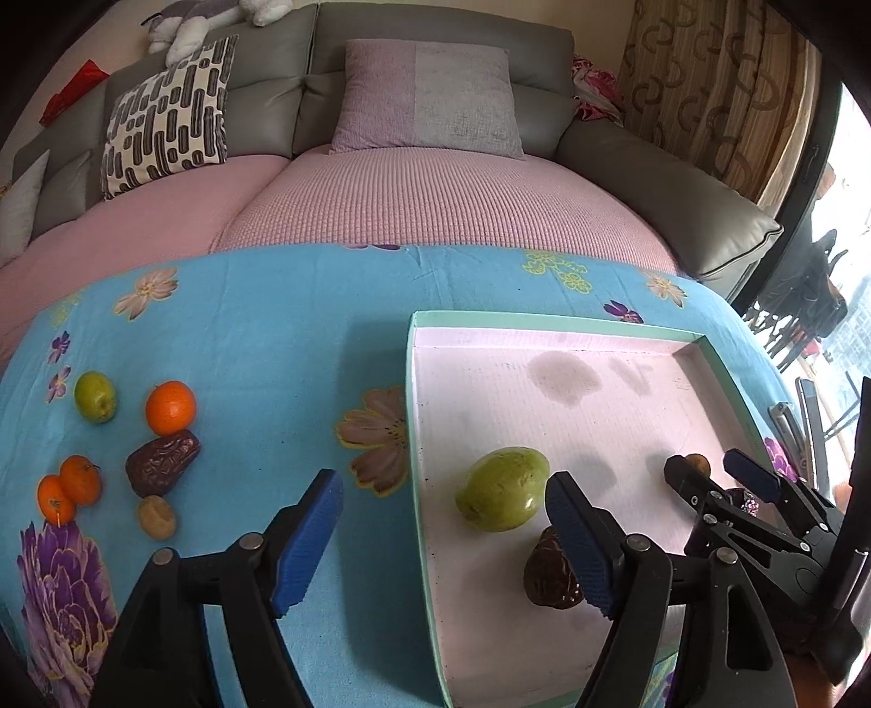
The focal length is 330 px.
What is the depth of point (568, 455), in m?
0.192
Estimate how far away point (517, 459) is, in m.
0.147
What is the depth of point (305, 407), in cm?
19.4
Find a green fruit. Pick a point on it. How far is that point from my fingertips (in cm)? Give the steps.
Where the fingertips would meet: pixel (440, 471), depth: about 13.1 cm
Green fruit: pixel (503, 493), depth: about 13.9 cm
Ahead = object depth - fingertip depth = 13.9 - 13.1 = 0.8 cm
Right of the fingertips: about 2.8 cm
Down from the fingertips: about 1.3 cm
Distance = sqrt(ahead^2 + right^2 + down^2) = sqrt(0.8^2 + 2.8^2 + 1.3^2) = 3.2 cm
